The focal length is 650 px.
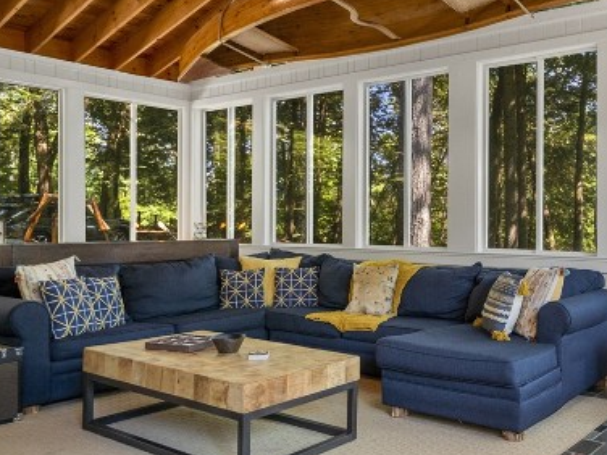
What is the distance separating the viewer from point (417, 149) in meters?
6.18

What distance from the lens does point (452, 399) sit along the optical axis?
12.0 ft

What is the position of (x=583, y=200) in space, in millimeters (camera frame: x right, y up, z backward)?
(2227, 219, -4906)

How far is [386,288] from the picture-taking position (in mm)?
5183

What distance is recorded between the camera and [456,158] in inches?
223

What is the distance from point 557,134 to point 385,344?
2.40 m

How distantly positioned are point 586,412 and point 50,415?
11.0 ft

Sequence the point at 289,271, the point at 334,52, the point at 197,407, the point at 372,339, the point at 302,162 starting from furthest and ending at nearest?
1. the point at 302,162
2. the point at 289,271
3. the point at 372,339
4. the point at 334,52
5. the point at 197,407

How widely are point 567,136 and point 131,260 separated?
13.2 ft

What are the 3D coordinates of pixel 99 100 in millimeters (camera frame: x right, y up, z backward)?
(-2161, 1381, -7833)

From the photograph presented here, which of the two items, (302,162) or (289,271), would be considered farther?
(302,162)

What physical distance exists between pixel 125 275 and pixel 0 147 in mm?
2484

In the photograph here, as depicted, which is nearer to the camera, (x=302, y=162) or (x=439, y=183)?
(x=439, y=183)

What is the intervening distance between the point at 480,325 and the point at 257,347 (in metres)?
1.49

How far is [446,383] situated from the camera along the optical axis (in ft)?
12.2

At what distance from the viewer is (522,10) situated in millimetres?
3133

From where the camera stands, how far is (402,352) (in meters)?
3.92

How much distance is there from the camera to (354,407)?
359 centimetres

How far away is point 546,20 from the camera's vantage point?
5.06 m

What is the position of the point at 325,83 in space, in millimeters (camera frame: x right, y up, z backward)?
(261, 1506, -6974)

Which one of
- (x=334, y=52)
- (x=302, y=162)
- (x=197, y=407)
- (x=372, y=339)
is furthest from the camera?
(x=302, y=162)

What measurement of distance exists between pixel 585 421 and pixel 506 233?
209 centimetres

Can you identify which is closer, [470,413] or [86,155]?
[470,413]
